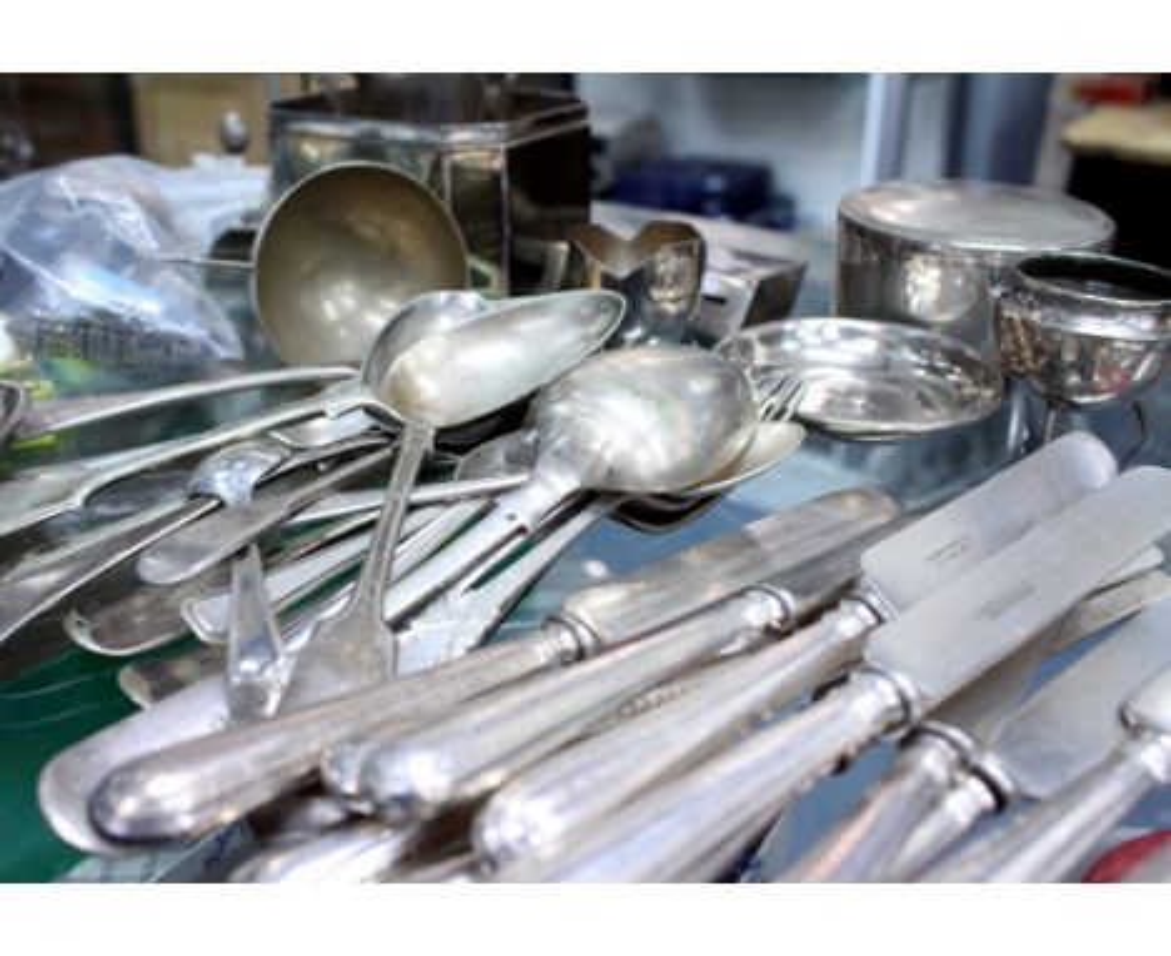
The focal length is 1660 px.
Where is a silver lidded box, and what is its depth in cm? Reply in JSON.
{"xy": [459, 161], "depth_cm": 59.6}
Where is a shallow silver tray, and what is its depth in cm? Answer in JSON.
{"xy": [874, 376], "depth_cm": 56.8}
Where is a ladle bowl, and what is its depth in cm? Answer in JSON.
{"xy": [349, 259], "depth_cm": 59.3}
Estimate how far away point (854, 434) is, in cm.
51.8
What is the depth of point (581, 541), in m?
0.480
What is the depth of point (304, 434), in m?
0.508
